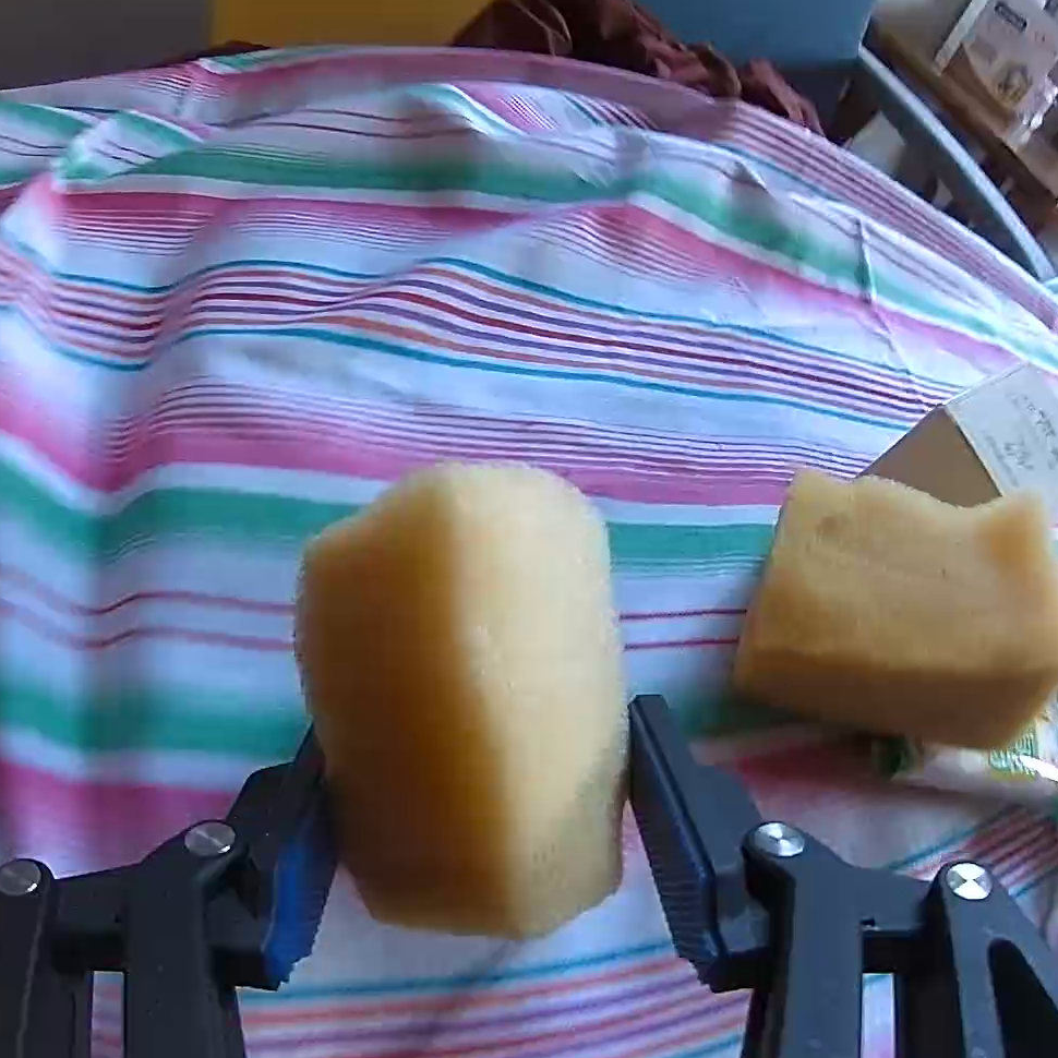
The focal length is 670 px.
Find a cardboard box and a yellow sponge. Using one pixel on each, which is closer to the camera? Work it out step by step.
Cardboard box: pixel (1005, 437), depth ≈ 16.2 cm
Yellow sponge: pixel (453, 635), depth ≈ 7.9 cm
Depths: 7.9 < 16.2
Closer to the camera: yellow sponge
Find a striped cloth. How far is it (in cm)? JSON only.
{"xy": [83, 349], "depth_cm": 15.7}
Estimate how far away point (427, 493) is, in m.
0.084
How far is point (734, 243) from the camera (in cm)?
23.0
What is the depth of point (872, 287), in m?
0.257
